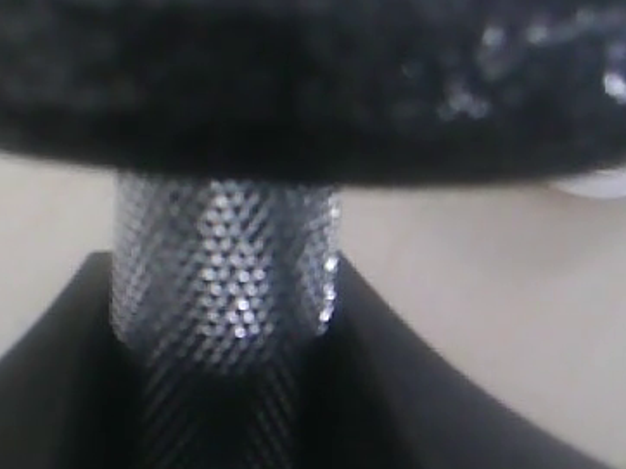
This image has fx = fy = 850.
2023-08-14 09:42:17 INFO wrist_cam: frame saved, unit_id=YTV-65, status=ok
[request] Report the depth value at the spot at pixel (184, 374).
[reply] 0.100 m
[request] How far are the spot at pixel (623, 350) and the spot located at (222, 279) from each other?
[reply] 0.173 m
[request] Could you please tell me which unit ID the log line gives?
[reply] The log line gives the unit ID as YTV-65.
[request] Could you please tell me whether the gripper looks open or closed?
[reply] Its dark jaws look partly open, with something silvery between them.
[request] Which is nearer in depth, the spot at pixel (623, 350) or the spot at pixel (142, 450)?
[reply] The spot at pixel (142, 450)
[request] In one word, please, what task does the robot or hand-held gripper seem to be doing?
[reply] Grasping
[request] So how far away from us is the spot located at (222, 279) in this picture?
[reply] 0.098 m
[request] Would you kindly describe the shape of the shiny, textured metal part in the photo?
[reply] It looks like an upright cylinder.
